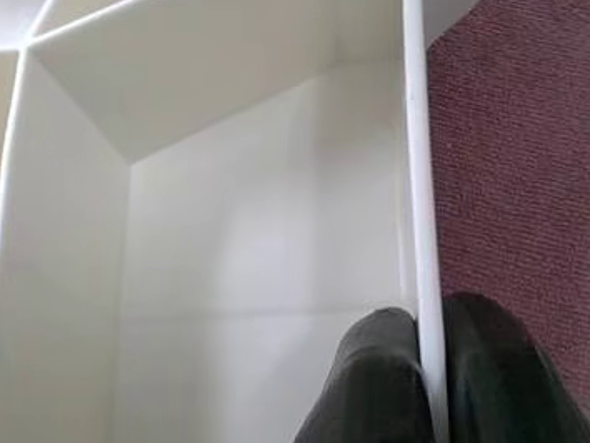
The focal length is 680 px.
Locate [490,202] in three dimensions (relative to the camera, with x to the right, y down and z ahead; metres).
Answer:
(0.042, -0.004, 0.144)

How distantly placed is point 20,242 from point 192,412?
0.044 meters

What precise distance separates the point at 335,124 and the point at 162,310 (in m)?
0.054

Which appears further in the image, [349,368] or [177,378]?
[177,378]

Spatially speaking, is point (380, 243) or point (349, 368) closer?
point (349, 368)

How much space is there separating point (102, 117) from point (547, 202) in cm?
9.6

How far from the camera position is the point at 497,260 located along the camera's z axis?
0.455 ft

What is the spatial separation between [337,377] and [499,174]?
8.8 centimetres

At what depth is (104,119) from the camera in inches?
5.84

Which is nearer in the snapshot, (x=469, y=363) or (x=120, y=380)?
(x=469, y=363)

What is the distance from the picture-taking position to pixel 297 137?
0.501 feet

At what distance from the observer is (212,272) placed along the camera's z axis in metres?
0.144

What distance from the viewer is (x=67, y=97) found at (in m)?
0.140

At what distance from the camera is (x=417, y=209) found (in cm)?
8.8

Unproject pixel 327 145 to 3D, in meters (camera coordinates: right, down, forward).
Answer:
(0.007, -0.016, 0.150)

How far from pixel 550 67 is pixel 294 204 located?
0.223 ft

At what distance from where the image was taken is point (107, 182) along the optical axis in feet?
0.499

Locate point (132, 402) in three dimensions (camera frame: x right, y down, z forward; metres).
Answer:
(-0.032, 0.036, 0.137)

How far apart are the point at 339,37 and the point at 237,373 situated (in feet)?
0.241

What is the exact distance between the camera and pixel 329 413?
0.068 m

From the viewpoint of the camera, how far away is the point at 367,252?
135 millimetres
